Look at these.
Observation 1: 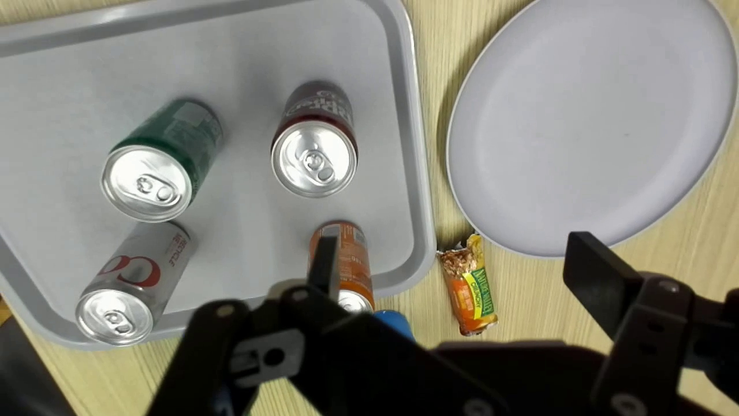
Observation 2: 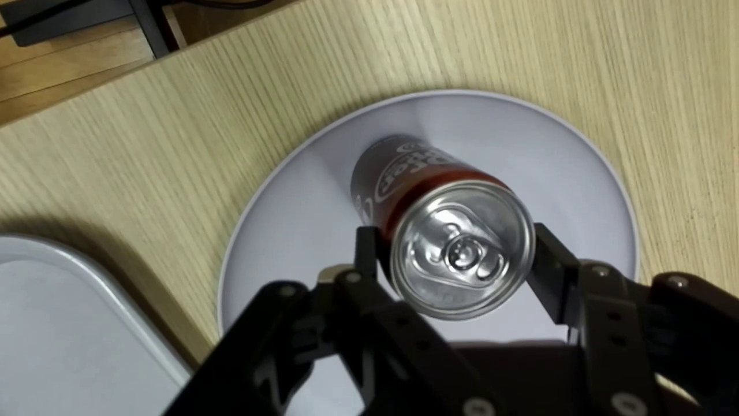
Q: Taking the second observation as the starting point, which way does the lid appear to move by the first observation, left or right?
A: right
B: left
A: B
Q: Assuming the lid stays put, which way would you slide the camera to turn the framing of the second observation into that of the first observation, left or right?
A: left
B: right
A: B
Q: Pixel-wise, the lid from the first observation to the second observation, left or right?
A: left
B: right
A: B
